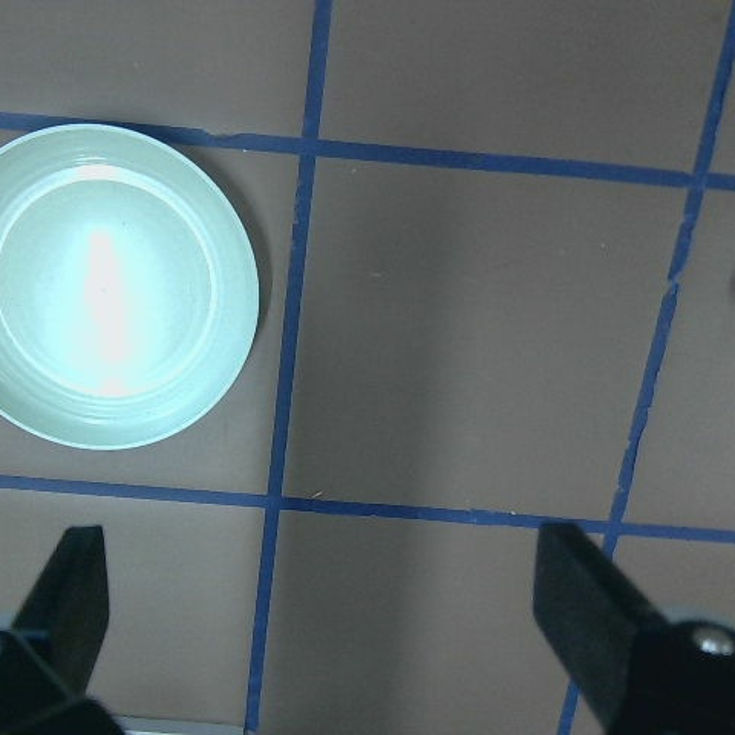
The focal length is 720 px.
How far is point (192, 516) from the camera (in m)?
0.497
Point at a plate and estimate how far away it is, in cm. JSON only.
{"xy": [94, 276], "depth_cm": 44.4}
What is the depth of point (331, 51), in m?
0.416
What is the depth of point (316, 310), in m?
0.456
